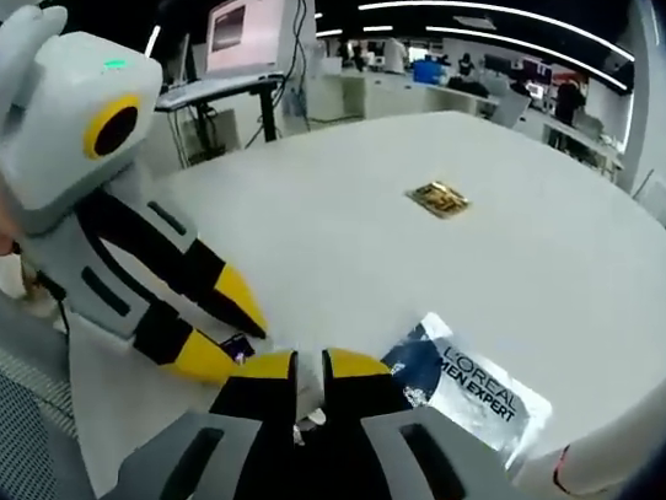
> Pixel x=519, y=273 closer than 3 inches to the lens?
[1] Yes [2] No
2
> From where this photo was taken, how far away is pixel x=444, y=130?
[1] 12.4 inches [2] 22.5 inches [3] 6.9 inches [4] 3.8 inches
2
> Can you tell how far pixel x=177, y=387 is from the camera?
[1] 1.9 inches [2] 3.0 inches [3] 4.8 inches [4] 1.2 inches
3
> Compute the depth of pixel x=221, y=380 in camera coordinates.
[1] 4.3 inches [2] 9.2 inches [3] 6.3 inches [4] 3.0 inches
1
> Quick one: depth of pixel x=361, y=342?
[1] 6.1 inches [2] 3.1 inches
1
